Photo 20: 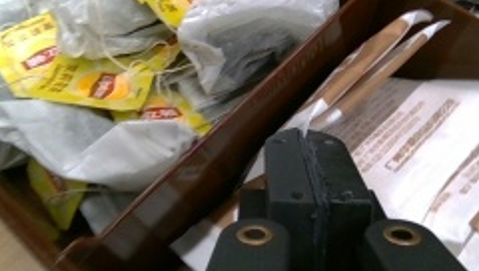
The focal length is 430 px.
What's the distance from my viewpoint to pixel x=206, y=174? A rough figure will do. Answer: I'd say 12 centimeters.
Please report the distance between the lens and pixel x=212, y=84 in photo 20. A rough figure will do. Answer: 14 centimeters from the camera.
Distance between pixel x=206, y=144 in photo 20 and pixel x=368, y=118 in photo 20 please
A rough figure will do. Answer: They're about 6 centimeters apart.
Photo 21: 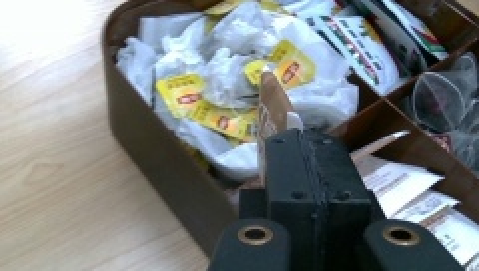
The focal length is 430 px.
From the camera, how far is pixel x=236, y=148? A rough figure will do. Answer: Approximately 21 centimeters.
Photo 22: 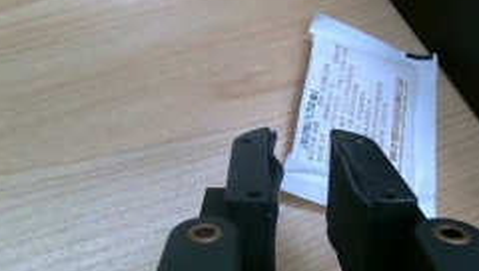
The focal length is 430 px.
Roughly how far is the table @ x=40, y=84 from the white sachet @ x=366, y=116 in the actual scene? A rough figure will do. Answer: They're about 10 centimeters apart.
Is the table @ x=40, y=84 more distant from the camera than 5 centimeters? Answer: Yes.
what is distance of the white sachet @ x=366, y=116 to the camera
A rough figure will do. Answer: Around 14 centimeters.
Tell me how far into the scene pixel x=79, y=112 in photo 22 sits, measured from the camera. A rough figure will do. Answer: Maybe 13 centimeters.
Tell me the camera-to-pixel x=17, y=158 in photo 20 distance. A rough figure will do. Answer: Roughly 15 centimeters from the viewpoint.
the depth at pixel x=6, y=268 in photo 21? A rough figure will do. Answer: Roughly 21 centimeters from the viewpoint.
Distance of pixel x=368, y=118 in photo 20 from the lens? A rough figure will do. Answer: Close to 14 centimeters.
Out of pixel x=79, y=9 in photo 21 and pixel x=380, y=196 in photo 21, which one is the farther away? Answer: Pixel x=79, y=9 in photo 21 sits farther back.
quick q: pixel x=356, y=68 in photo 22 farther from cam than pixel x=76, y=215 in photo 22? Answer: Yes.
